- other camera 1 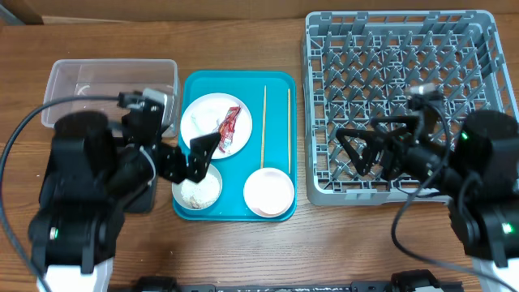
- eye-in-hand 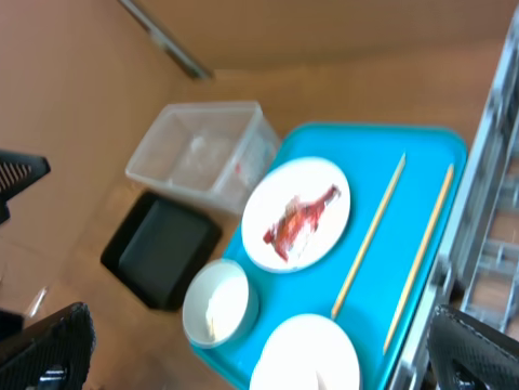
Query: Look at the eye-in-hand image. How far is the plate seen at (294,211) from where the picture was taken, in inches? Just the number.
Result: 20.9
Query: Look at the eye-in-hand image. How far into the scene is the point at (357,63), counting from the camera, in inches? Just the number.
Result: 25.9
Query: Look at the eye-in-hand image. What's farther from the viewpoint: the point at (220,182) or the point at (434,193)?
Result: point at (220,182)
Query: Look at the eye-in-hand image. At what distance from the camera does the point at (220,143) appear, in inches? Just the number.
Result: 30.7
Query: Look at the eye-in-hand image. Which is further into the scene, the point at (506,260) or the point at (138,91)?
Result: point at (138,91)
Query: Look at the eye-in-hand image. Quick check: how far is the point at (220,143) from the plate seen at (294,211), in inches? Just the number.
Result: 12.5
